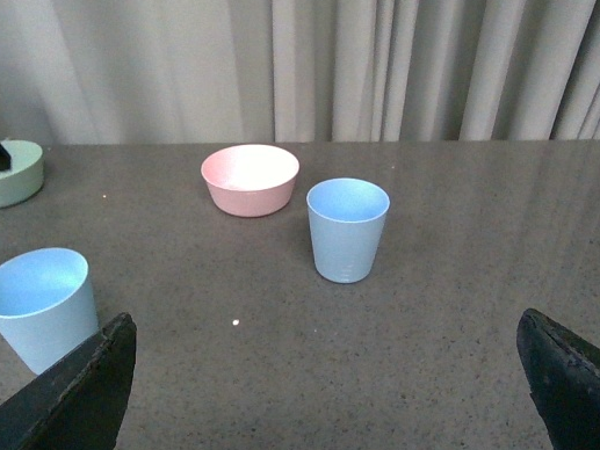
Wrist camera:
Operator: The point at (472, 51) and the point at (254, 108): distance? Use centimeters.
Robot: 34.3 cm.
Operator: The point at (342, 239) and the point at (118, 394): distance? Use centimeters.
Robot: 33.9 cm.
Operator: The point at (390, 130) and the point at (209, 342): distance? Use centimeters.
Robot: 47.4 cm.
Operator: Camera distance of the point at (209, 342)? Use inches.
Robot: 15.5 in.
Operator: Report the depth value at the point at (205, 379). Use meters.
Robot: 0.362 m.
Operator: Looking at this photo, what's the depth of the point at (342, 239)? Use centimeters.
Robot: 41.9 cm.
